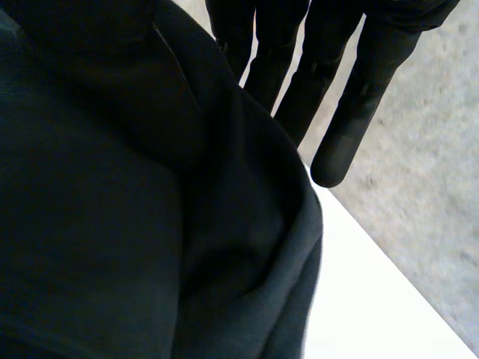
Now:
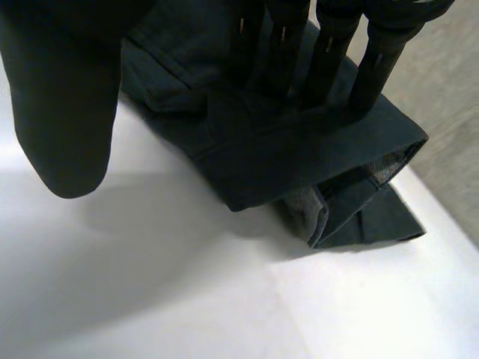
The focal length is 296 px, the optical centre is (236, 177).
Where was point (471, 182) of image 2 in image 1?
hidden
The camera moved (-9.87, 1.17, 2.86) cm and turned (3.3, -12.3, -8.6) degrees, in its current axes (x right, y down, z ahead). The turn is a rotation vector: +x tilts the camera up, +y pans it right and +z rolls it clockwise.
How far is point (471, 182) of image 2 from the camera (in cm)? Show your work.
In image 1: hidden, so can't triangulate
Estimated depth ≈ 54.6 cm
